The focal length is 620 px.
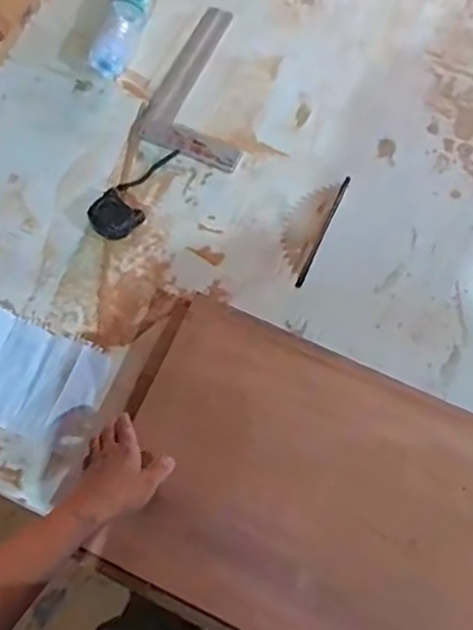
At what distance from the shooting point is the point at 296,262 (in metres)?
0.93

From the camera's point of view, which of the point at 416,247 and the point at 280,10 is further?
the point at 280,10

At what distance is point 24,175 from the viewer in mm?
959

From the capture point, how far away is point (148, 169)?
38.50 inches

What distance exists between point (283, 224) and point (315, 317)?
15.8cm

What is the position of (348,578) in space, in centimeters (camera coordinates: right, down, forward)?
(12.9, 30.6, 73.0)

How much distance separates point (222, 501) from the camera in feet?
2.52

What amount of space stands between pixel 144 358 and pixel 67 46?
1.950 ft

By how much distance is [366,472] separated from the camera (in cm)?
75.7

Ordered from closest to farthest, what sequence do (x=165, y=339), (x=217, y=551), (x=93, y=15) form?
1. (x=217, y=551)
2. (x=165, y=339)
3. (x=93, y=15)

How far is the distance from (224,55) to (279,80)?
105 millimetres

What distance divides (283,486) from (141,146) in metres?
0.57

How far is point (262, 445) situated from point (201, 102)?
574mm

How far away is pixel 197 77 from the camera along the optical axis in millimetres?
1042

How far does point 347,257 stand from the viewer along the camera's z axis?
0.94 metres

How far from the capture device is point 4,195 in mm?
944

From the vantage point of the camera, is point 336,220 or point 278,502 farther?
point 336,220

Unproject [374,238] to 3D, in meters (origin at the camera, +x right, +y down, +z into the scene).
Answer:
(0.208, -0.116, 0.947)

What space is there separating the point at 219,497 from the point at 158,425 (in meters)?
0.12

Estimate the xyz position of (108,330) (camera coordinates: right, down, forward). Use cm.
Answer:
(-18.1, 2.1, 87.2)

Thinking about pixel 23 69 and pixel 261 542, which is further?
pixel 23 69

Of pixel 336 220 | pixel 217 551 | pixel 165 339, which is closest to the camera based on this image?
pixel 217 551

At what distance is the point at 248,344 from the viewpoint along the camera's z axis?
812 mm
